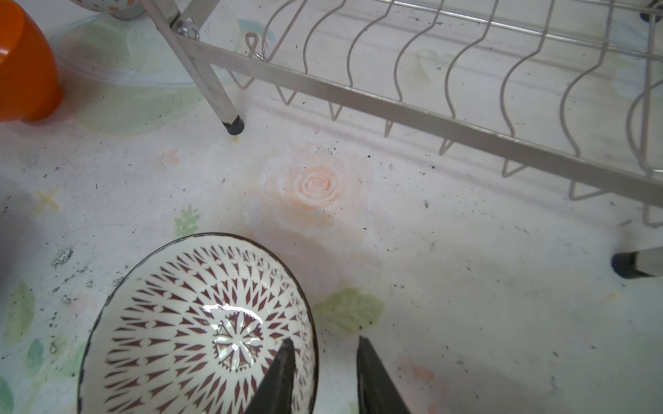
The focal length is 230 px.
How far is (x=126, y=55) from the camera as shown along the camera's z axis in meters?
0.253

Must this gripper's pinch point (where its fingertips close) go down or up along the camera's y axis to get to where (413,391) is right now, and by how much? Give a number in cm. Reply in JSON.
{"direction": "down", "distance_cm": 5.1}

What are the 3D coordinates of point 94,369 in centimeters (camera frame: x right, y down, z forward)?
(-11.2, 6.8, 11.2)

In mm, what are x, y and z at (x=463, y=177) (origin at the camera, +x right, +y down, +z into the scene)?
(108, -30, 182)

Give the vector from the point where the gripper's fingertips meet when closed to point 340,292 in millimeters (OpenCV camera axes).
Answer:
(12, -1, 72)

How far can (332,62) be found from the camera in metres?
0.224

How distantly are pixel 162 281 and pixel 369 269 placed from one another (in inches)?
5.14

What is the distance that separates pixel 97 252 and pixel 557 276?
1.142 feet

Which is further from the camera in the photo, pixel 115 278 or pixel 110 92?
pixel 110 92

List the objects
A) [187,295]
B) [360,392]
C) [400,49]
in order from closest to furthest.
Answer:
[360,392] → [187,295] → [400,49]

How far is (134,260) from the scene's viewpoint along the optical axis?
18.6 cm

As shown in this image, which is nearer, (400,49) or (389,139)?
(389,139)

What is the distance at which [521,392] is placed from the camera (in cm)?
14.1

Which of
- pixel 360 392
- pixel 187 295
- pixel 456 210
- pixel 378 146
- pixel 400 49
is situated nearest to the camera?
pixel 360 392

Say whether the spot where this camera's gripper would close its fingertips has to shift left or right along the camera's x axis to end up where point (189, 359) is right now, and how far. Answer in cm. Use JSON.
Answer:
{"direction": "left", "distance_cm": 8.4}

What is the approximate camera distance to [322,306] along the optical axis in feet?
0.541

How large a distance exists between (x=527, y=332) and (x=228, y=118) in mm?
263

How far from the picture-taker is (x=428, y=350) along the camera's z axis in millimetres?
152

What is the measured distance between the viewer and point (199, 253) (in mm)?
132

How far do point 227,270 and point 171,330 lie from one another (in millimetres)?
46

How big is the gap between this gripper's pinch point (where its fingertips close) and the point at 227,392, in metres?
0.097

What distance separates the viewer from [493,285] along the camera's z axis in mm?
159

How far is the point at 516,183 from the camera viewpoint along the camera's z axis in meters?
0.177

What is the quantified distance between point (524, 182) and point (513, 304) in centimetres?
8.6

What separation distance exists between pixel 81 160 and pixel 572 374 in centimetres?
41.5

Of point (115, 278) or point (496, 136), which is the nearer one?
point (496, 136)

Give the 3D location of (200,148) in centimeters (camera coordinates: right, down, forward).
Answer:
(-11.4, -6.0, 21.1)
